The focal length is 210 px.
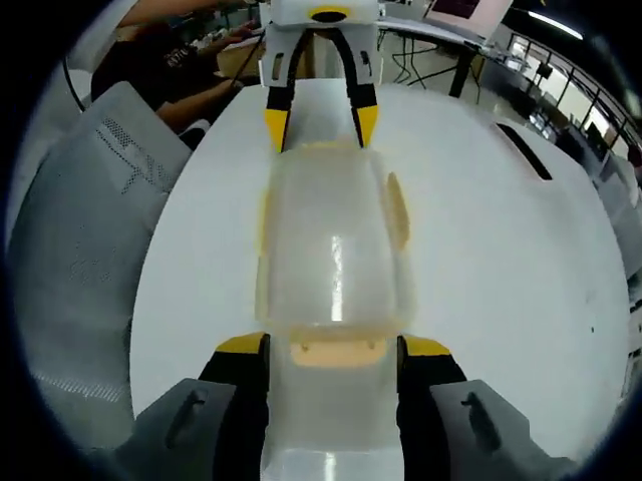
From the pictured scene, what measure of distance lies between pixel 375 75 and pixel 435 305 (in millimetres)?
196

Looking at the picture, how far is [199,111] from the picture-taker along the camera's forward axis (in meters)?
0.423

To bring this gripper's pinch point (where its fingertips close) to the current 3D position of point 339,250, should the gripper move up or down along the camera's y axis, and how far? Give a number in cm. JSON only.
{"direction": "up", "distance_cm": 5.1}

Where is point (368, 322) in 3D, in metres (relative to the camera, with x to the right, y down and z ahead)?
(0.027, 0.053, 0.135)

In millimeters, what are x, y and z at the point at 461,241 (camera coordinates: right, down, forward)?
(119, -3, 164)

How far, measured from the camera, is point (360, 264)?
154 millimetres

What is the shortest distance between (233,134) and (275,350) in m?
0.263

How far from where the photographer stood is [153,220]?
7.60 inches

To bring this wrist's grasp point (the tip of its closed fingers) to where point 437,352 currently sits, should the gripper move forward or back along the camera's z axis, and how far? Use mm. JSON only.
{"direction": "back", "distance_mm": 45}

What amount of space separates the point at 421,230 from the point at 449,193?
0.208ft

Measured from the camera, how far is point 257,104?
278 mm

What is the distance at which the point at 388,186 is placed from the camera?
7.46 inches

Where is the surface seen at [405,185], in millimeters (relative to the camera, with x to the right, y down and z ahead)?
(75, -56, 191)

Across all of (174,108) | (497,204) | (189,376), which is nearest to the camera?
(189,376)

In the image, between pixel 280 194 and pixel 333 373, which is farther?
pixel 280 194

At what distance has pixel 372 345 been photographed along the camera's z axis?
128 millimetres

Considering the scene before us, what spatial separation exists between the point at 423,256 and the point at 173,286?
0.214 metres

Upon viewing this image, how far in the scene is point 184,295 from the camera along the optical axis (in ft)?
0.472

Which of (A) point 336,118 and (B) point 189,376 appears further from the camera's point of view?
(A) point 336,118

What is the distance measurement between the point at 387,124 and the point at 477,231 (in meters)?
0.177

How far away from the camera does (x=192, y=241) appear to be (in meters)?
0.166

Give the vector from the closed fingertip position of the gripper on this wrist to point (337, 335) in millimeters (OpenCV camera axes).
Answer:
(-5, 5, 4)

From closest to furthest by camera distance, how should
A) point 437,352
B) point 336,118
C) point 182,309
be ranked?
point 437,352 → point 182,309 → point 336,118

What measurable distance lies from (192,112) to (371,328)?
63.1cm

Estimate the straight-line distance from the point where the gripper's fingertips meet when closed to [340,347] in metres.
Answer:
0.013

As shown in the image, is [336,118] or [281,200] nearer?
[281,200]

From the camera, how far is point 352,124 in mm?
240
